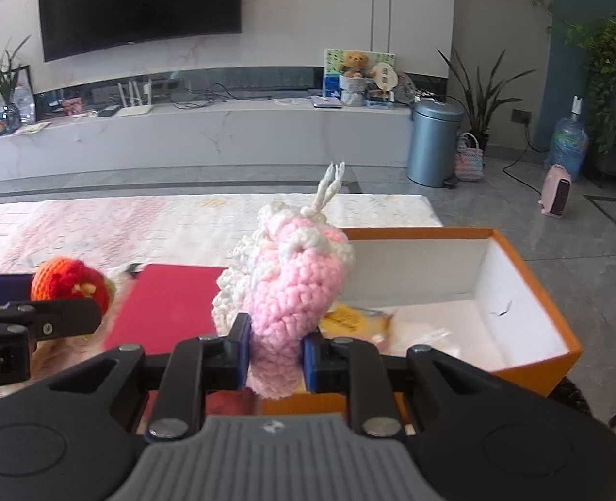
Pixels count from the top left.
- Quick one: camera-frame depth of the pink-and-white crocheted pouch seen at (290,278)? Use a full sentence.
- The pink-and-white crocheted pouch seen at (290,278) sits 11.6 centimetres from the camera.
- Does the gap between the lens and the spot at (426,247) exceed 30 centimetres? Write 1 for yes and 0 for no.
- 1
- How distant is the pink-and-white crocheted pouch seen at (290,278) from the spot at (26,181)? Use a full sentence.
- As the crow flies, the spot at (26,181) to the pink-and-white crocheted pouch seen at (290,278) is 240.7 centimetres.
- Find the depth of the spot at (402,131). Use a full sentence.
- From the viewpoint of this photo, the spot at (402,131) is 180.7 centimetres away.
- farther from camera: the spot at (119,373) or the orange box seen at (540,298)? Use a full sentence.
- Between the spot at (119,373) and the orange box seen at (540,298), the greater distance from the camera belongs to the orange box seen at (540,298).
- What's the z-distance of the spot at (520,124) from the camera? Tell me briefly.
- The depth of the spot at (520,124) is 206.6 centimetres.
